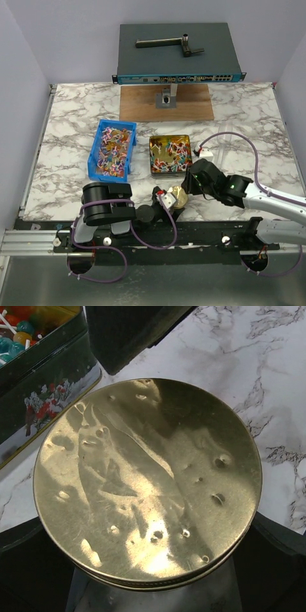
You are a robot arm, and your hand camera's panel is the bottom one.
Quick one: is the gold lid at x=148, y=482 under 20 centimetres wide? yes
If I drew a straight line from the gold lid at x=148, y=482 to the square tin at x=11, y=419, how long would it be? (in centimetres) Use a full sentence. A string stretched from the gold lid at x=148, y=482 to the square tin at x=11, y=419 would measure 11.7 centimetres.
